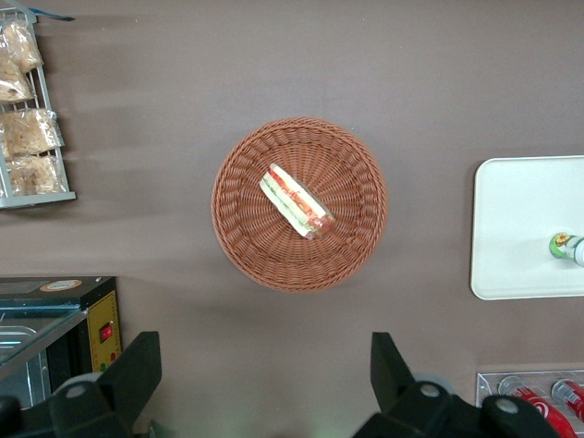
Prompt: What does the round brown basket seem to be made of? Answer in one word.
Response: wicker

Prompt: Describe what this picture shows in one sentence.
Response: A robot gripper's view of a grey surface with a packaged sandwich in a round brown basket, a white tray holding a green and white container, a rack of packaged food, a black and yellow oven-like appliance and some red drinks.

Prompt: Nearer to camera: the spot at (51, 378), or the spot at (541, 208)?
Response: the spot at (51, 378)

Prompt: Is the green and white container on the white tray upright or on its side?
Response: on its side

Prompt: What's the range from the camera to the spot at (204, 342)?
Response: 26 inches

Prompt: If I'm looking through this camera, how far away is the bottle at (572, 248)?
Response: 23 inches

